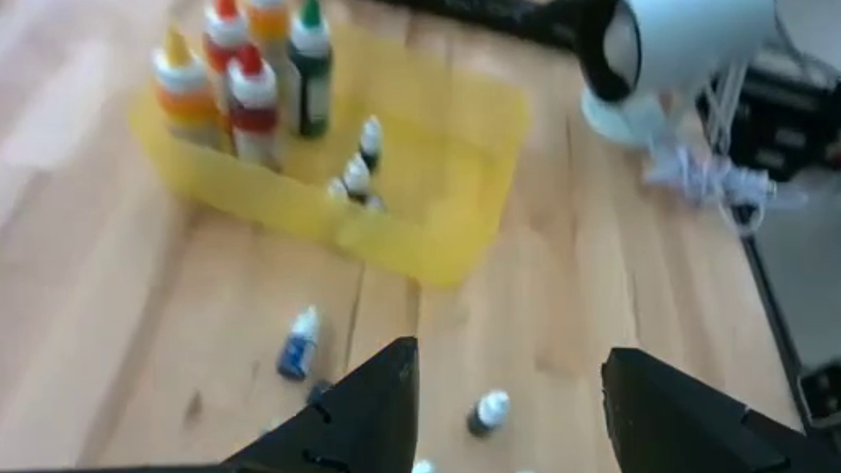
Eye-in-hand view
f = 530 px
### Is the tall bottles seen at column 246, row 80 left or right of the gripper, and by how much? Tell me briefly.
Roughly 152mm to the left for the tall bottles seen at column 246, row 80.

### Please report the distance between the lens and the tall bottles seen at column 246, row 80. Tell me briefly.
330mm or so.

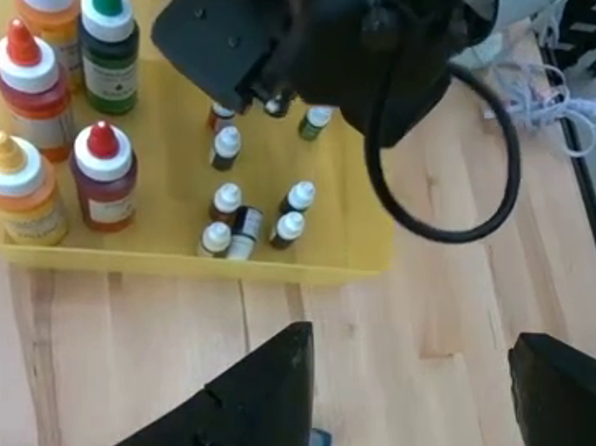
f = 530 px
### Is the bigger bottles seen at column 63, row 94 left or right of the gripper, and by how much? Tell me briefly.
Roughly 186mm to the left for the bigger bottles seen at column 63, row 94.

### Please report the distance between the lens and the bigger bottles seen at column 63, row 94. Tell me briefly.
300mm or so.

